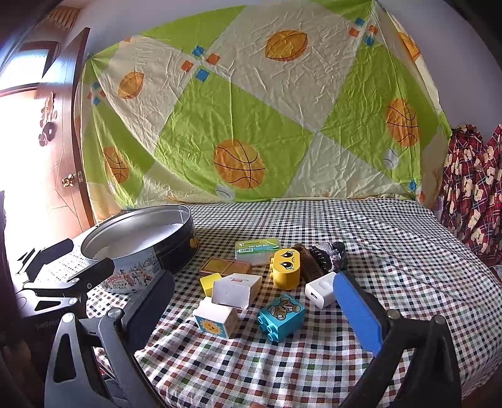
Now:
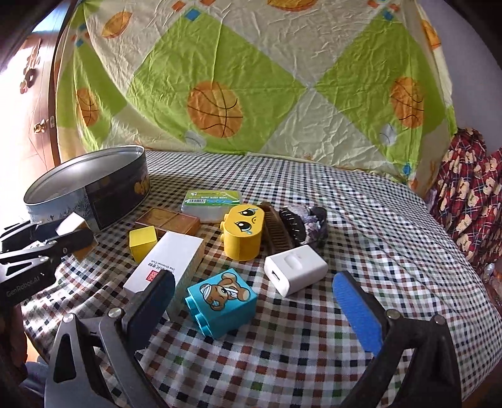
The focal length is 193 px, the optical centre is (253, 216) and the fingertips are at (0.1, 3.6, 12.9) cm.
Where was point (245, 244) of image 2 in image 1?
[289, 277]
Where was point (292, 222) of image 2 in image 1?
[320, 256]
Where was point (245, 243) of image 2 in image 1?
[289, 277]
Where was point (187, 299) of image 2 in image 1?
[260, 317]
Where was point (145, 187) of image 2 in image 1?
[196, 241]
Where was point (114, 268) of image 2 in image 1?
[190, 306]
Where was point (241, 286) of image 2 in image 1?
[294, 304]
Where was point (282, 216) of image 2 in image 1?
[312, 253]
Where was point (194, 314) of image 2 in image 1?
[266, 325]
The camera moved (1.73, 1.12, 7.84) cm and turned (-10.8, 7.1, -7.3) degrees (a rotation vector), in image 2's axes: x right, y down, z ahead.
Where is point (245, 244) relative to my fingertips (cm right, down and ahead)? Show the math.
Same point in image 1: (289, 277)
Lens distortion: too large to triangulate
Depth by eye ≈ 17.9 cm
Right of the camera = (x - centre x) * depth / focal length = (245 - 253) * 17.9 / 193 = -0.7 cm
Down from the camera = (y - centre y) * depth / focal length = (244 - 216) * 17.9 / 193 = 2.6 cm
Offset = (right, down, depth) - fingertips = (-0.7, 2.6, 17.9) - (0.1, 3.6, 12.9) = (-0.8, -1.0, 5.0) cm
Would the fingertips close on that exact spot? no
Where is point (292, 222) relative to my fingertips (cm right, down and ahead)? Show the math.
Same point in image 1: (320, 256)
Lens distortion: small
Without the rotation = (320, 256) rotated by (10.8, -7.1, 7.3) degrees = (290, 225)
Shift in y = 225 - 222 = 3 px, too small to triangulate
Depth by eye ≈ 21.4 cm
Right of the camera = (x - centre x) * depth / focal length = (292 - 253) * 21.4 / 193 = 4.3 cm
Down from the camera = (y - centre y) * depth / focal length = (222 - 216) * 21.4 / 193 = 0.7 cm
Offset = (right, down, depth) - fingertips = (4.3, 0.7, 21.4) - (0.1, 3.6, 12.9) = (4.2, -2.9, 8.5) cm
Would the fingertips close on that exact spot? no
